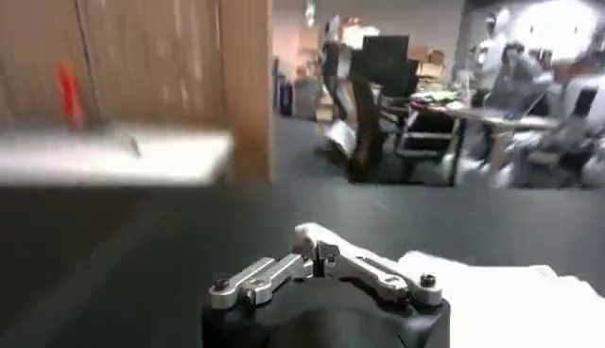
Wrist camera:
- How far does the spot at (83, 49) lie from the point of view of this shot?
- Its depth is about 1.239 metres.
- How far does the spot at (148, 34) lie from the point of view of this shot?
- Its depth is about 1.210 metres.
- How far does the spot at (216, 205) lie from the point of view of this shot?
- Its depth is about 0.516 metres.
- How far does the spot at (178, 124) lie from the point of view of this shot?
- Its depth is about 1.310 metres.
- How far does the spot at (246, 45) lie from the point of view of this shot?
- Its depth is about 1.069 metres.
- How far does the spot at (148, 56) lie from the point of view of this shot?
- Its depth is about 1.234 metres.
